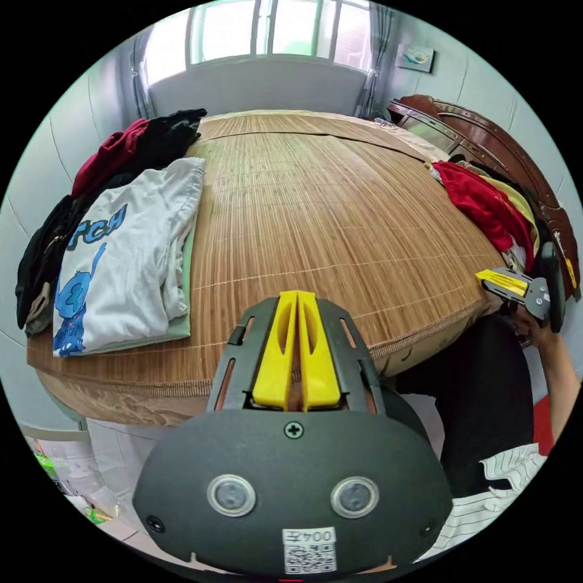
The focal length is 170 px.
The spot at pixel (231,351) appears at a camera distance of 0.077 m.
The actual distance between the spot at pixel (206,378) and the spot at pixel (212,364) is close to 0.015 m.
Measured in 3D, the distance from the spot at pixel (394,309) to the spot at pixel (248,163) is 0.422 m.
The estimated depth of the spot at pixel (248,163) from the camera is 0.321 m.
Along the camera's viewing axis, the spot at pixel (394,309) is 0.186 m out.
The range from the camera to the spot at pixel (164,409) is 0.132 m.
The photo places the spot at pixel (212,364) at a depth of 0.143 m.
